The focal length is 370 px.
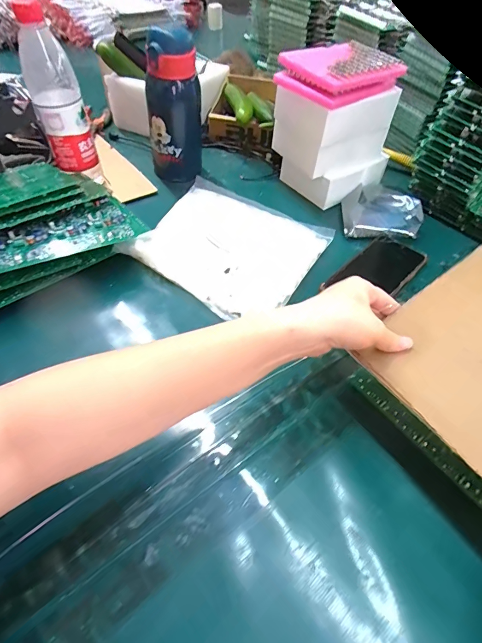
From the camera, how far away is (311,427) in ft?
1.184

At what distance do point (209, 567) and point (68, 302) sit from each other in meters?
0.335

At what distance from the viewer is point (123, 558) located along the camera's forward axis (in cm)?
28.6

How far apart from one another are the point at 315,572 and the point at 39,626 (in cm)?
20.3

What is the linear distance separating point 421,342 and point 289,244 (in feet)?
0.773

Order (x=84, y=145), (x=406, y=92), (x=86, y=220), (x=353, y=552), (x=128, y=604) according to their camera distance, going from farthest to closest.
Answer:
1. (x=406, y=92)
2. (x=84, y=145)
3. (x=86, y=220)
4. (x=353, y=552)
5. (x=128, y=604)

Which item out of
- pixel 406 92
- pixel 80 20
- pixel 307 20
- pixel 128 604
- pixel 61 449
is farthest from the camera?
pixel 80 20

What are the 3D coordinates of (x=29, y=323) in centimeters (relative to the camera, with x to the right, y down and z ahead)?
(-25.2, 0.2, 43.8)

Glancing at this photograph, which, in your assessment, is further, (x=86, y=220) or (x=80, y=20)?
(x=80, y=20)

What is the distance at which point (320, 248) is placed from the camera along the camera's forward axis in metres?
0.517

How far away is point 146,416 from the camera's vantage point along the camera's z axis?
10.32 inches

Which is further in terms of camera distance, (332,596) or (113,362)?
(332,596)

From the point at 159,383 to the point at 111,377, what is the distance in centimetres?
3.3

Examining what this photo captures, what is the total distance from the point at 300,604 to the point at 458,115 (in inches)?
23.84

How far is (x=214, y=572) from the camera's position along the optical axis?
0.286m

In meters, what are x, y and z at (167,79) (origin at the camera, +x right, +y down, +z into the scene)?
(-0.103, -0.340, 0.518)

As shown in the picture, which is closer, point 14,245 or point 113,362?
point 113,362

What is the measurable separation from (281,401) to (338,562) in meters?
0.144

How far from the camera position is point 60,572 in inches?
10.94

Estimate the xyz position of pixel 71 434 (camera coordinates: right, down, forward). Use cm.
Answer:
(-11.0, 7.3, 23.8)

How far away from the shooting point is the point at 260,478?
1.079ft

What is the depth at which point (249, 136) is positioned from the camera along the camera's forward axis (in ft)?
2.267

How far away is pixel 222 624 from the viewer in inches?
10.56
